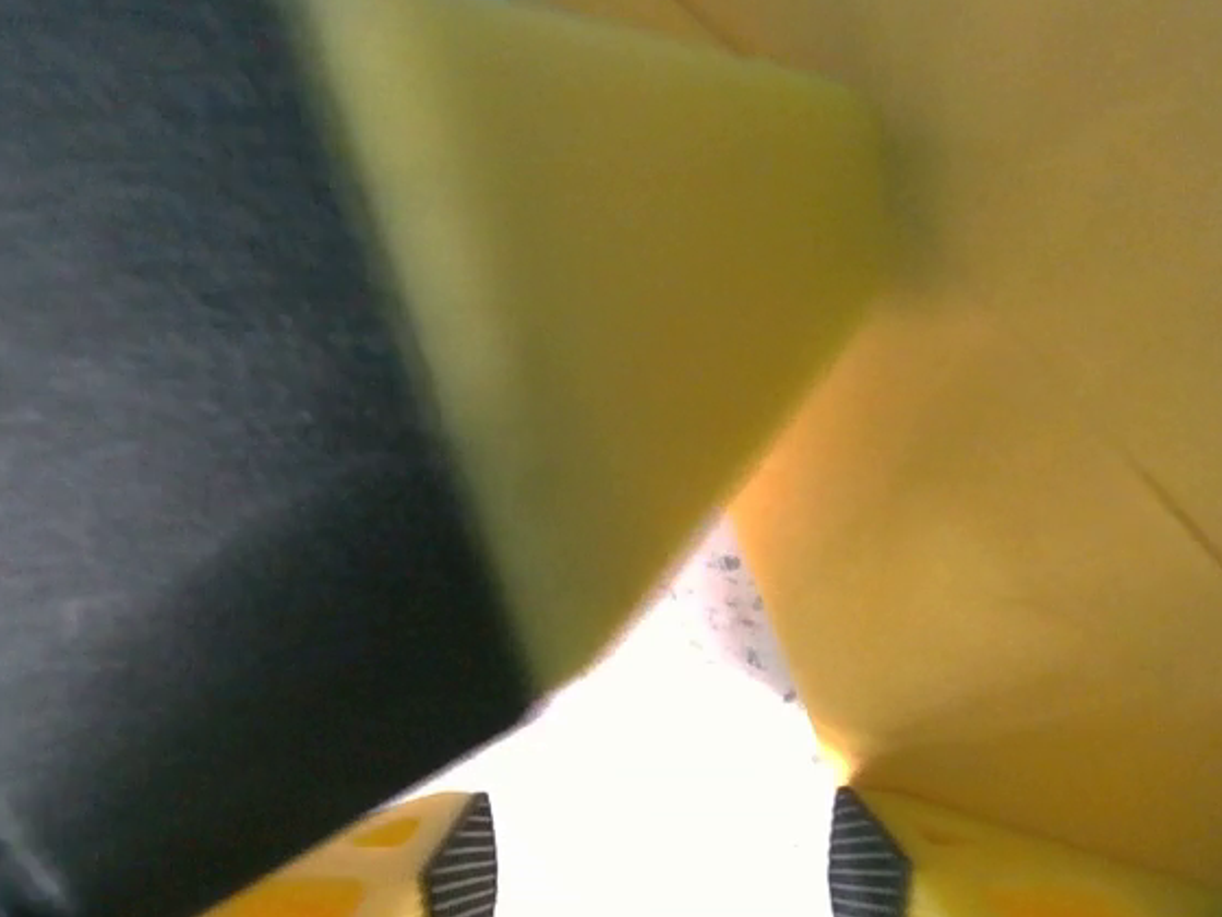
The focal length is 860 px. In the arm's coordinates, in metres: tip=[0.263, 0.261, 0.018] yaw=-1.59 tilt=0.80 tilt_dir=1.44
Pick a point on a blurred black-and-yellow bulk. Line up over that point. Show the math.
Blurred black-and-yellow bulk: at (282, 420)
Spot straight below the gripper: (759, 765)
Offset right in the image ≈ 0.014 m (measured in the arm's xy plane; from this camera angle, the point appears left of the landing spot)
Offset up in the image ≈ 0.057 m
Image right, in the arm's axes = (cos(yaw), sin(yaw)) = (cos(-1.59), sin(-1.59)) = (-0.019, -1.000)
Image up, in the arm's axes = (-sin(yaw), cos(yaw)) = (1.000, -0.019)
Move = offset right × image right + offset up × image up = 0.014 × (-0.019, -1.000) + 0.057 × (1.000, -0.019) = (0.057, -0.015) m
Goal = tip + move = (0.263, 0.261) + (0.057, -0.015) = (0.320, 0.246) m
Length of the move = √(0.057² + (-0.015)²) = 0.059 m
Lined up before moving (within 0.02 m)? 0.059 ≥ 0.02, so no
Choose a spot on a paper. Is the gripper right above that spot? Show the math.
Paper: at (1041, 529)
Spot straight below the gripper: (759, 765)
Offset right in the image ≈ 0.028 m
Offset up in the image ≈ 0.040 m
Image right, in the arm's axes = (cos(yaw), sin(yaw)) = (cos(-1.59), sin(-1.59)) = (-0.019, -1.000)
Image up, in the arm's axes = (-sin(yaw), cos(yaw)) = (1.000, -0.019)
Move = offset right × image right + offset up × image up = 0.028 × (-0.019, -1.000) + 0.040 × (1.000, -0.019) = (0.039, -0.029) m
Goal = tip + move = (0.263, 0.261) + (0.039, -0.029) = (0.302, 0.232) m
Length of the move = √(0.039² + (-0.029)²) = 0.049 m
Lined up (within 0.02 m)? 0.049 ≥ 0.02, so no
